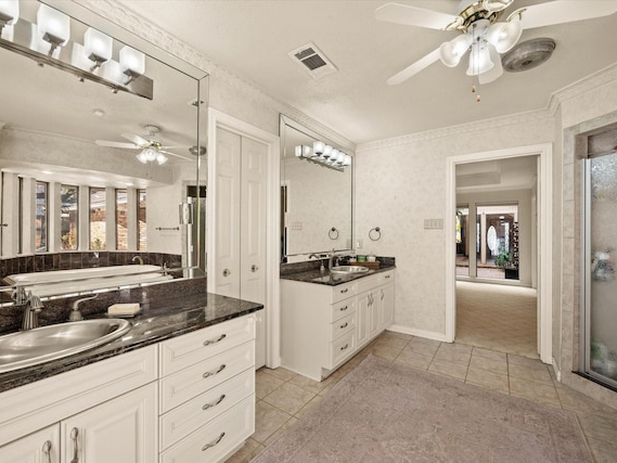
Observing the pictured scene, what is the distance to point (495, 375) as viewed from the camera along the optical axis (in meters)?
2.54

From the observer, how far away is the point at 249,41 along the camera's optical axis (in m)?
1.83

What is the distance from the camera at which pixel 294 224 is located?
2.94 m

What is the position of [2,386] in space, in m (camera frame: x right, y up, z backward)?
(-0.88, -0.45, -0.82)

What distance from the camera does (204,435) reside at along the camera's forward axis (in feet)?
4.56

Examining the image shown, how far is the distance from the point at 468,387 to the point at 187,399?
2.17m

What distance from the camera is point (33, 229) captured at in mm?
1336

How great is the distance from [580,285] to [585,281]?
45 mm

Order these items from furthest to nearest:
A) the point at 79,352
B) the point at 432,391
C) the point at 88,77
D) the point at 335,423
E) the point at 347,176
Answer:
the point at 347,176, the point at 432,391, the point at 335,423, the point at 88,77, the point at 79,352

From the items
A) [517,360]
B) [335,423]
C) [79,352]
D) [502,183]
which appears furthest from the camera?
[502,183]

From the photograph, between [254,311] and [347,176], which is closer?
[254,311]

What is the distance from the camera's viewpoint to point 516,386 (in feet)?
7.76

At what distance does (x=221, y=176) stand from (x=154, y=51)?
0.87 meters

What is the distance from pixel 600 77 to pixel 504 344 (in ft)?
8.80

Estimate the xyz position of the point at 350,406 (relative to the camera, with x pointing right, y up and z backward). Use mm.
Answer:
(301, -1253, -2053)

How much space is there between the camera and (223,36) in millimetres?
1786

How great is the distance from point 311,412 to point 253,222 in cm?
152

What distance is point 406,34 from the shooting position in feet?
5.75

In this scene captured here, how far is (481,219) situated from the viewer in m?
8.54

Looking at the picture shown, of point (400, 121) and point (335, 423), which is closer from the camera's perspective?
point (335, 423)

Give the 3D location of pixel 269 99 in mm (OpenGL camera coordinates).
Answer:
(-352, 1182, -2553)

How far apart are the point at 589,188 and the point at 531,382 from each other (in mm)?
1666

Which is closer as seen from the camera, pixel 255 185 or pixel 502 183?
pixel 255 185
